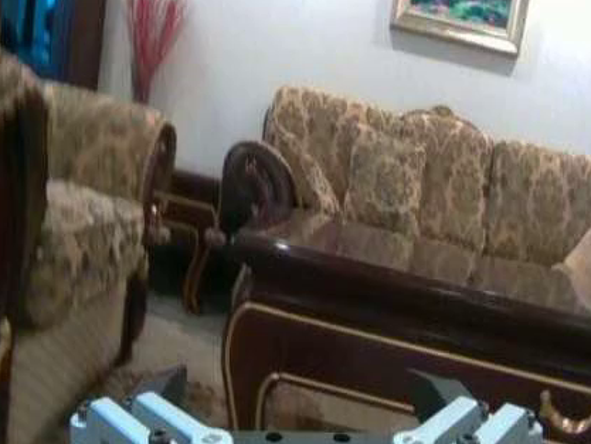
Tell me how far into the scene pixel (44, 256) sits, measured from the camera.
I'd say 0.89 m.
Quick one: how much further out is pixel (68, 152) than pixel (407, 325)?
The gap is 0.55 m.
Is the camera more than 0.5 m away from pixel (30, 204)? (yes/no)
yes
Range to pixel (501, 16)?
Estimated at 2.85 m.
